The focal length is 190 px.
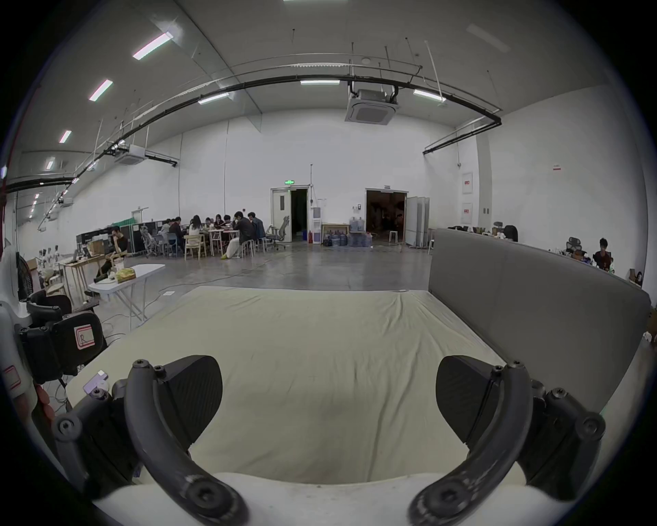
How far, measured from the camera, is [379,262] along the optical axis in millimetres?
4642

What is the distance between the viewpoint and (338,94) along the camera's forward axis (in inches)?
193.72

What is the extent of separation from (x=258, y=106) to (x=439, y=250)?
7722 millimetres

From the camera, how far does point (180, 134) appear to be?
5788 mm

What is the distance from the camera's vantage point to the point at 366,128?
616.6 centimetres

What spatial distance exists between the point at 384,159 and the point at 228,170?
6000mm

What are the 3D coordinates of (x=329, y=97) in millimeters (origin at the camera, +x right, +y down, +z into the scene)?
(32, -5699, 5136)

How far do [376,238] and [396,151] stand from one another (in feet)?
11.851

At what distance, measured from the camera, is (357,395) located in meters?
0.552

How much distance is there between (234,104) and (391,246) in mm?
7788

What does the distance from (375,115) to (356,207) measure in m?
3.778

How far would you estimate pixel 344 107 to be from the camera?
18.906 feet

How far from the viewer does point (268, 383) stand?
0.593 m

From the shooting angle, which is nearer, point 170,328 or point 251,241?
point 170,328

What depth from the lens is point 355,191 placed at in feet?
22.258

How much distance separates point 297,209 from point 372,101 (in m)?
4.872

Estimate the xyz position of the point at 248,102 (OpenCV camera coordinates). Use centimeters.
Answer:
(-263.2, -530.9, 464.0)

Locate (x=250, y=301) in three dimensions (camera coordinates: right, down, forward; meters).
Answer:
(-0.531, 0.266, 1.251)

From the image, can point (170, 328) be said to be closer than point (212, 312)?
Yes

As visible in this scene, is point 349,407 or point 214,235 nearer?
point 349,407

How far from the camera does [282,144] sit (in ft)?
20.576

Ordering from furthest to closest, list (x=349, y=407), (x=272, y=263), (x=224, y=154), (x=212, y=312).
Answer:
(x=224, y=154) → (x=272, y=263) → (x=212, y=312) → (x=349, y=407)

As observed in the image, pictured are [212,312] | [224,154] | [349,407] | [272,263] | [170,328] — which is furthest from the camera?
[224,154]
